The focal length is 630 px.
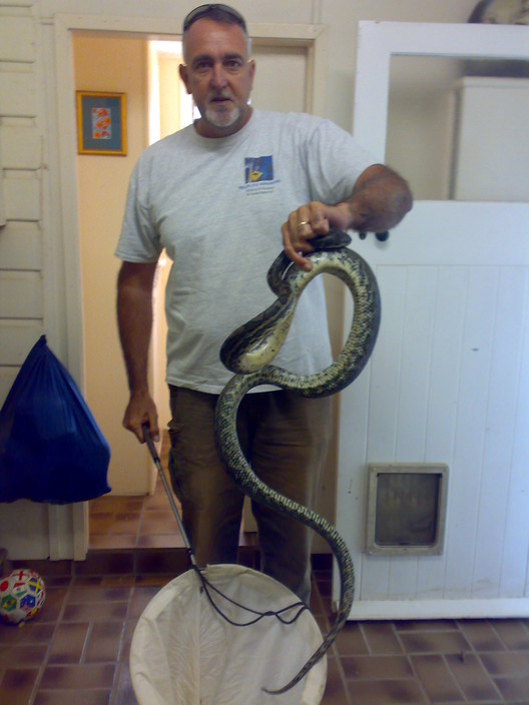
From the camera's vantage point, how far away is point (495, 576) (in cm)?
230

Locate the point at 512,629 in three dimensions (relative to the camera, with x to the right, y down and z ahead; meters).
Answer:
(0.89, 0.99, 2.27)

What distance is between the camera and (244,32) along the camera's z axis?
1.45 meters

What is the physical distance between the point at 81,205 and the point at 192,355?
174 centimetres

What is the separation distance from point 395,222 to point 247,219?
1.25 feet

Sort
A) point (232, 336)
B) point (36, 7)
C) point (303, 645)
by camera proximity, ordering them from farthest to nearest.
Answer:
point (36, 7), point (303, 645), point (232, 336)

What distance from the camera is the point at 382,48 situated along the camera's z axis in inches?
78.2

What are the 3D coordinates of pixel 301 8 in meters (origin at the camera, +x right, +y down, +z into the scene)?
(0.13, -1.18, 2.17)

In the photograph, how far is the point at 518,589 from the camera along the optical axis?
2318 millimetres

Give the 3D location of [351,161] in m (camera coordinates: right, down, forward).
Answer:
(0.19, -0.41, 1.37)

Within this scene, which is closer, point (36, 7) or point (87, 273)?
point (36, 7)

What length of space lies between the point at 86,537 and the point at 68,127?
155cm

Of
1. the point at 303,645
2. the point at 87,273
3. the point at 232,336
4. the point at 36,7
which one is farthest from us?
the point at 87,273

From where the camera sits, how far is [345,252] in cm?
107

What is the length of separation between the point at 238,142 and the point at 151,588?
178 cm

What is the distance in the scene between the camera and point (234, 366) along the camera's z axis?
1.06m

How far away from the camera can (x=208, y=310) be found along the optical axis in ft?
4.93

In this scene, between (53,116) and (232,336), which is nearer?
(232,336)

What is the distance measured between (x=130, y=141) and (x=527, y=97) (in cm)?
172

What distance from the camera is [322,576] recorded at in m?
2.55

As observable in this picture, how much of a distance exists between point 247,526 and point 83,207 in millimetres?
1650

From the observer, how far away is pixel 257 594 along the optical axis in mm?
1473

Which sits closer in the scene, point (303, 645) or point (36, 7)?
point (303, 645)
